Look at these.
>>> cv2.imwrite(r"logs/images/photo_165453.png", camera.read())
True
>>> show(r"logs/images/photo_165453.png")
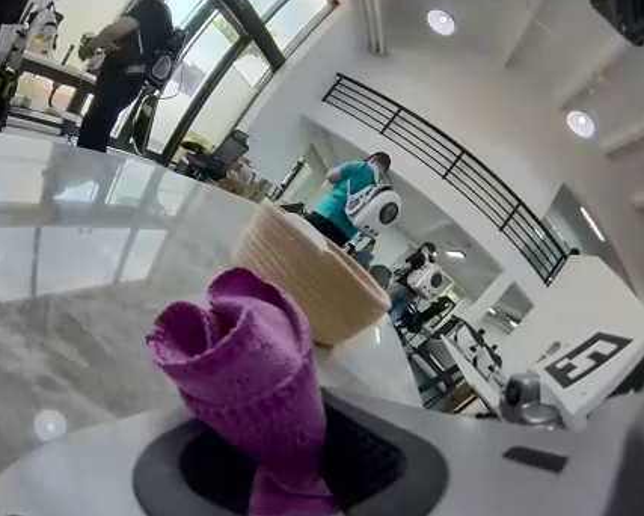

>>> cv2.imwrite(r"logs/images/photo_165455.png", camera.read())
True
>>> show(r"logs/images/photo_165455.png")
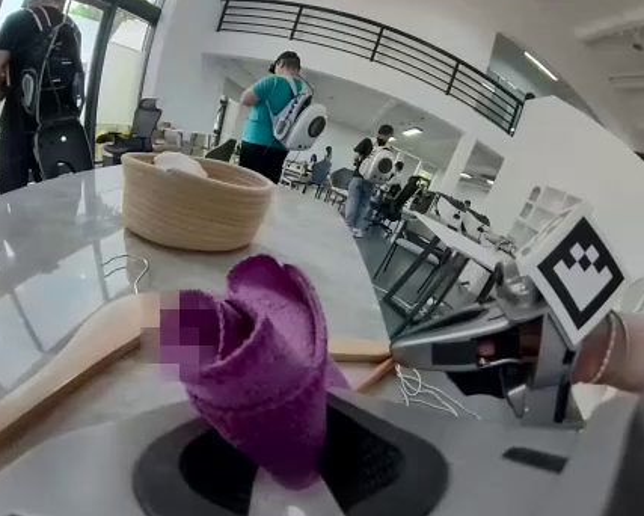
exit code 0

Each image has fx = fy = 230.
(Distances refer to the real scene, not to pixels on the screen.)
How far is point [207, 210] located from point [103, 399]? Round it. about 0.2 m
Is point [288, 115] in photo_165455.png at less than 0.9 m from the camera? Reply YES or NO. NO
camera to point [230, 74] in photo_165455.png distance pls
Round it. about 4.5 m
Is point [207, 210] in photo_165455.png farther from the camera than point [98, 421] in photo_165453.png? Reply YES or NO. YES
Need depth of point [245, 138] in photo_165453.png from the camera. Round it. about 3.1 m
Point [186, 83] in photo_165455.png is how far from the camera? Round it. about 3.3 m
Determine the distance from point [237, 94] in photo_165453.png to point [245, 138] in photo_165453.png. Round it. about 1.1 m
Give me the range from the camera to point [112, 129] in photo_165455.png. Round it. about 2.4 m
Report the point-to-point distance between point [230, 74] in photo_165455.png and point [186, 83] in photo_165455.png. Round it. about 1.7 m
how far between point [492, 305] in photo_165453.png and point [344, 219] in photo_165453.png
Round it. about 4.0 m
